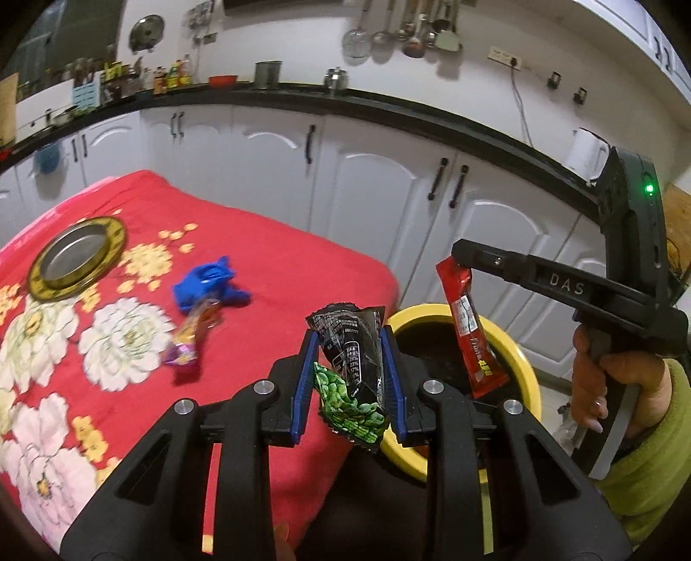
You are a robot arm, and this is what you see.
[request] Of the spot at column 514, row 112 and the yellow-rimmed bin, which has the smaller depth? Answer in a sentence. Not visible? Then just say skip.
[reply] It's the yellow-rimmed bin.
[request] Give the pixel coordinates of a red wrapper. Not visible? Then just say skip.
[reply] column 471, row 332
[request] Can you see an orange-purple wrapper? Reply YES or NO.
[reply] YES
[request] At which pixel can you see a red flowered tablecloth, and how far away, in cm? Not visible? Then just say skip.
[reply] column 281, row 268, 31.1 cm
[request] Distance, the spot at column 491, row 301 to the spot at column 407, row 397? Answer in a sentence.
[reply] They're about 84.0 cm apart.
